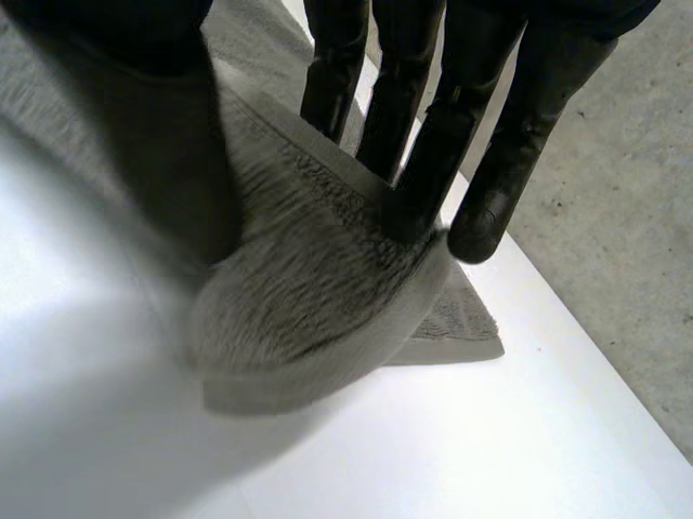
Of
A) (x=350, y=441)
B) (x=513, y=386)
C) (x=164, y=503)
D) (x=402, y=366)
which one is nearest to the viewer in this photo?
(x=164, y=503)

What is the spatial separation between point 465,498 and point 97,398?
18.9cm

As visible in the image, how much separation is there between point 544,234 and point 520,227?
0.108 feet

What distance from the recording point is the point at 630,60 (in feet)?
1.666

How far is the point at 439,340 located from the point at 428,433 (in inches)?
3.10

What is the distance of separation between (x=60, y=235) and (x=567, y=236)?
579 mm

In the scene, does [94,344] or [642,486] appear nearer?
[94,344]

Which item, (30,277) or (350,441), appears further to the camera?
(350,441)

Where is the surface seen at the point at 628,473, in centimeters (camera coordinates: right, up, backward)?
(25.6, -19.5, -37.8)

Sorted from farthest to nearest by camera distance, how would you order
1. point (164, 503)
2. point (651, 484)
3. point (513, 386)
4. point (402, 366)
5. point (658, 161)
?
point (658, 161)
point (651, 484)
point (513, 386)
point (402, 366)
point (164, 503)

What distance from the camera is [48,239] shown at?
0.542ft

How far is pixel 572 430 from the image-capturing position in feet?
1.154

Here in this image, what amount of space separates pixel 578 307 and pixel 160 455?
0.570 metres

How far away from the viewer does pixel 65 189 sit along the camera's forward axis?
18.0 cm

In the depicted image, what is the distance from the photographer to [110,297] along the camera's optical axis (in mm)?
168

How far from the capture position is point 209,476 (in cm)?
15.4

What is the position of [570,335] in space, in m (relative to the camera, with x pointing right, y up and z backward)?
(0.274, -0.097, -0.512)

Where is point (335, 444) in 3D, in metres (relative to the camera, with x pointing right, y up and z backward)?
(-0.003, -0.087, -0.196)

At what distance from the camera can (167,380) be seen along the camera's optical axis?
0.537ft

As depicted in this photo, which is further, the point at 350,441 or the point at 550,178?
the point at 550,178

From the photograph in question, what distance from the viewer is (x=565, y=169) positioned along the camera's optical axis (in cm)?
56.4

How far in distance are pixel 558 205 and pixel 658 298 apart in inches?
6.46

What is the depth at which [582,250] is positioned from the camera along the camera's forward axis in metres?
0.563
